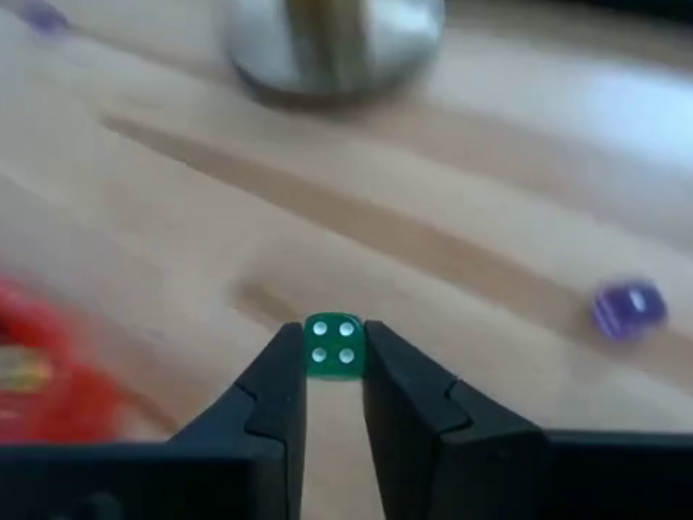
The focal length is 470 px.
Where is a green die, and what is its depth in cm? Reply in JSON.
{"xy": [334, 332], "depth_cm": 9.9}
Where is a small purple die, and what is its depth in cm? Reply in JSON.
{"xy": [630, 308], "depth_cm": 13.9}
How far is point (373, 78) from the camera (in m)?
0.19
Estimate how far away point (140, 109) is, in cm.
22.7
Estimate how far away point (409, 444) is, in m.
0.07
